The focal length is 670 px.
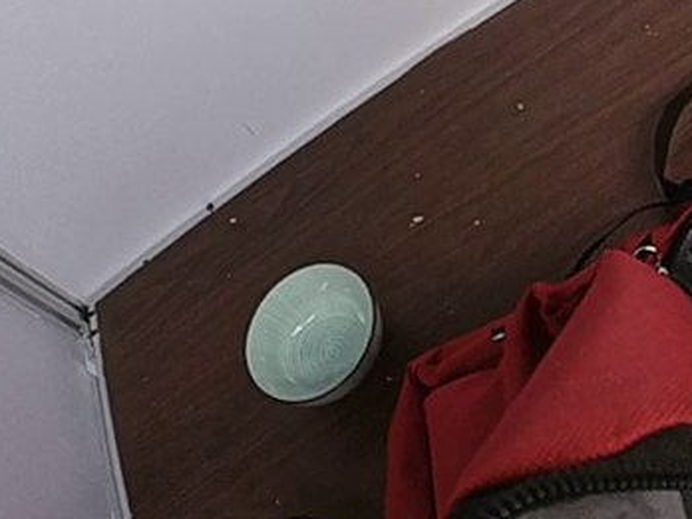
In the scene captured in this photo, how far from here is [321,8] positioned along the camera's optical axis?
626 millimetres

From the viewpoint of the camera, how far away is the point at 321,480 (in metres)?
0.490

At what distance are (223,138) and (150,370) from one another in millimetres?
250

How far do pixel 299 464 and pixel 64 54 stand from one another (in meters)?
0.418

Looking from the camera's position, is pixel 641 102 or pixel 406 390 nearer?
pixel 406 390

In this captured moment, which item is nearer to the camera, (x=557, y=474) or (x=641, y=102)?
(x=557, y=474)

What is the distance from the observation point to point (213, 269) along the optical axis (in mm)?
668

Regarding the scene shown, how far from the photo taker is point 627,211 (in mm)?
469

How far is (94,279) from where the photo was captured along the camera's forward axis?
0.759 m

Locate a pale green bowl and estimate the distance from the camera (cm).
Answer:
[315,333], 53.0 cm

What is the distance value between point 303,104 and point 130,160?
192 millimetres

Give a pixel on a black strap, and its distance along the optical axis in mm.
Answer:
[669,132], 475 mm

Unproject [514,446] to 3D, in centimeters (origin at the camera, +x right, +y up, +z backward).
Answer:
(2.3, -2.6, -8.9)

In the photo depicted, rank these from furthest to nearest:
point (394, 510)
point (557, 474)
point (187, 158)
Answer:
point (187, 158) → point (394, 510) → point (557, 474)

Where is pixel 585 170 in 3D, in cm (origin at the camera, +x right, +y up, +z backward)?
(19.1, 7.1, -50.7)

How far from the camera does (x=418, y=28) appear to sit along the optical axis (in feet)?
2.217

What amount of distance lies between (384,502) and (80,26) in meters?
0.479

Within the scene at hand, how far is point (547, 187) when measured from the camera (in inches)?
20.31

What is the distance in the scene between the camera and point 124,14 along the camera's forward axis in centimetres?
56.7
